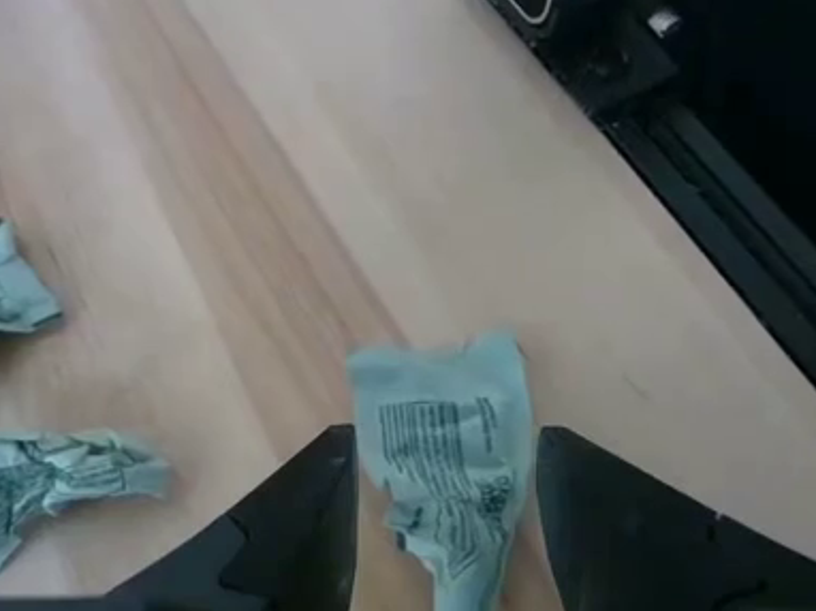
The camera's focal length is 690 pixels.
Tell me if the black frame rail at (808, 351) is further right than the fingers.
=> yes
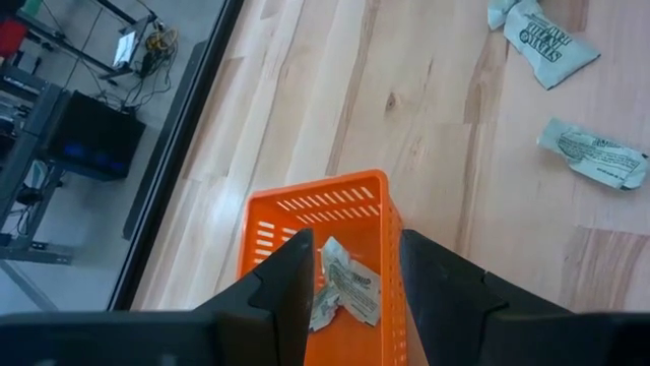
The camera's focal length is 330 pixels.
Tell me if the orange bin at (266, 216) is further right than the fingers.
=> no
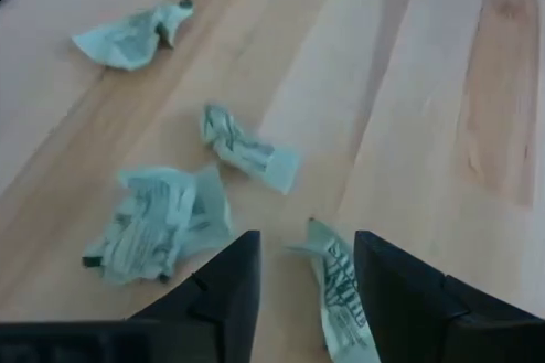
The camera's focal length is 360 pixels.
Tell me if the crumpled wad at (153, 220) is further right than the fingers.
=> no
